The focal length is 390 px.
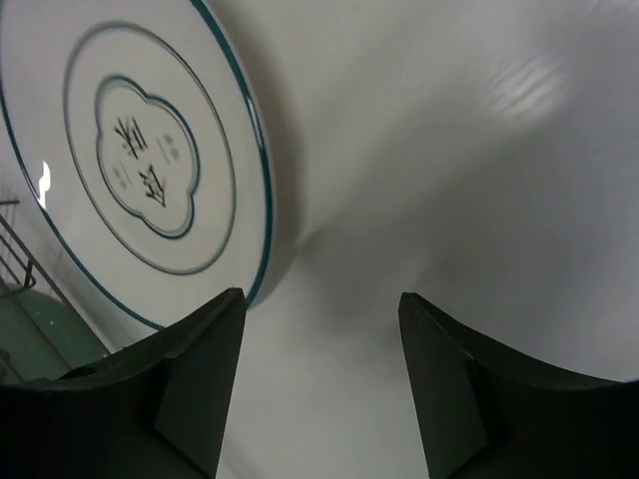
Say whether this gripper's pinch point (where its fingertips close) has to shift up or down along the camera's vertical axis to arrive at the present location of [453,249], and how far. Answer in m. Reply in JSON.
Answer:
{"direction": "up", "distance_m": 0.019}

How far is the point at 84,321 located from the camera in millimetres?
314

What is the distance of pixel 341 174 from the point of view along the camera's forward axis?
158 millimetres

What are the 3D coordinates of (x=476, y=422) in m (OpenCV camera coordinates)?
(0.029, 0.034, 0.075)

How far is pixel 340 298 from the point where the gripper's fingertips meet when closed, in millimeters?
35

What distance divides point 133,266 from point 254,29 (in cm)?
17.9

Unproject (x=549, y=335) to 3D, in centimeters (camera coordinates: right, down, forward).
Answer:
(8.0, 3.3, 14.0)

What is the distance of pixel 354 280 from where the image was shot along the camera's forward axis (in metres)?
0.17

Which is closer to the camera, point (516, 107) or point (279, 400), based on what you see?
point (516, 107)

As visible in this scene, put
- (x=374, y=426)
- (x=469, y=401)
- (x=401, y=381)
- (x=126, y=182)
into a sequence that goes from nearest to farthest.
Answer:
1. (x=469, y=401)
2. (x=401, y=381)
3. (x=374, y=426)
4. (x=126, y=182)

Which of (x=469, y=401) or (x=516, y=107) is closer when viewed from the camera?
(x=469, y=401)

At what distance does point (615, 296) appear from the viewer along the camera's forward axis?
124 millimetres

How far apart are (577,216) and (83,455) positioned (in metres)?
0.14

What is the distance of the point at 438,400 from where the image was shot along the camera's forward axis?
0.10 metres

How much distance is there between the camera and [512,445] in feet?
0.20

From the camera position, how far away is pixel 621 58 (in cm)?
10.3

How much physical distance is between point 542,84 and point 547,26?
0.01 m

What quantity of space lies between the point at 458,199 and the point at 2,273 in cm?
45.9

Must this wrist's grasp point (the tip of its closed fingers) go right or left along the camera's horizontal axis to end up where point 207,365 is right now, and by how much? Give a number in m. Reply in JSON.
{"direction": "left", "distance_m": 0.029}

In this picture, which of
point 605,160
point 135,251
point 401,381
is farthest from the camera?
point 135,251

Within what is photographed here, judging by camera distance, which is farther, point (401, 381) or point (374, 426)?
point (374, 426)

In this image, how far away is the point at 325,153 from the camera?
6.20 inches

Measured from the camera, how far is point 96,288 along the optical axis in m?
0.30

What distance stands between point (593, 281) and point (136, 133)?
219 mm

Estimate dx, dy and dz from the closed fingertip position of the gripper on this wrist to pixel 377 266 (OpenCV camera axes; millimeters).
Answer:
(24, -12, 16)

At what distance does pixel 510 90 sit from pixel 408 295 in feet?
0.24

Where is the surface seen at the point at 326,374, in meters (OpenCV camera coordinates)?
(0.000, 0.069, 0.206)
